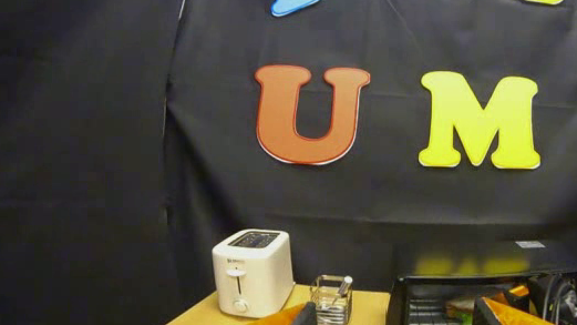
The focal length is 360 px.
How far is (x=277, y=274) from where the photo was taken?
675mm

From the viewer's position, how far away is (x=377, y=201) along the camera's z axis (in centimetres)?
87.7

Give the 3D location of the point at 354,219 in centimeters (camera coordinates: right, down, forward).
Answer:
(16.6, 16.5, 88.7)

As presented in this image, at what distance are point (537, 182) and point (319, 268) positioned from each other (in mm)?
644

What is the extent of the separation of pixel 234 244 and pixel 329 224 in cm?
31.1

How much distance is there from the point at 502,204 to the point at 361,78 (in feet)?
1.771

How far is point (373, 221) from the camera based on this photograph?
0.875 metres

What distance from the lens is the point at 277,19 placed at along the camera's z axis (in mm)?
968

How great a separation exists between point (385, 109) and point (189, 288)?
83.3 cm

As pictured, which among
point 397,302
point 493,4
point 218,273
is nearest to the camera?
point 397,302

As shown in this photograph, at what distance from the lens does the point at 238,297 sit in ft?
2.055

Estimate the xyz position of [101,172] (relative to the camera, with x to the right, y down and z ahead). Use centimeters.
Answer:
(-47.3, 3.0, 78.8)

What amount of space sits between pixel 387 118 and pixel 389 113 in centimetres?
1.5

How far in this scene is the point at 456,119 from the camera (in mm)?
841

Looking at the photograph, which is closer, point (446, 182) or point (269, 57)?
point (446, 182)

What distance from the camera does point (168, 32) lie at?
93.7 centimetres

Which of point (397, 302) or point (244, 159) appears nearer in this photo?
point (397, 302)

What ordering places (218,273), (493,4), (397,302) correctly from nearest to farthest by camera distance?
1. (397,302)
2. (218,273)
3. (493,4)

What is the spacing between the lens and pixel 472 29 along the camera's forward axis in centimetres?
83.1

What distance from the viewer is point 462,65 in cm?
83.9

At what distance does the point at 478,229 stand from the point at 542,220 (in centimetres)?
18.3

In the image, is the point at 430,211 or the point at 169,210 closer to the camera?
the point at 430,211

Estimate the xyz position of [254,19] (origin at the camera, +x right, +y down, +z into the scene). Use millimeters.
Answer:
(-128, -473, 982)
